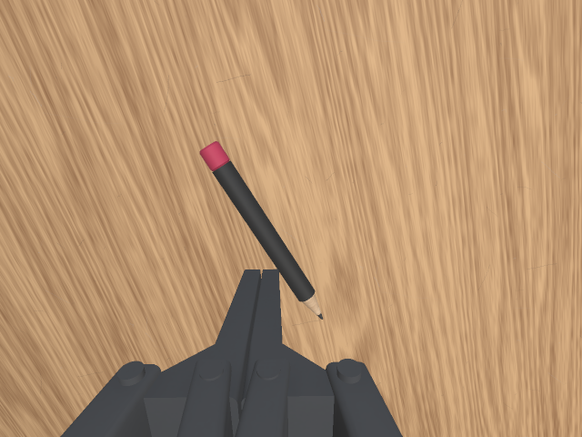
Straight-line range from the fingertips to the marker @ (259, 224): 8 cm.
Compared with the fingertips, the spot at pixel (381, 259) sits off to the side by 7 cm to the right.
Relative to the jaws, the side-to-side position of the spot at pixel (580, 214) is 19 cm to the right.
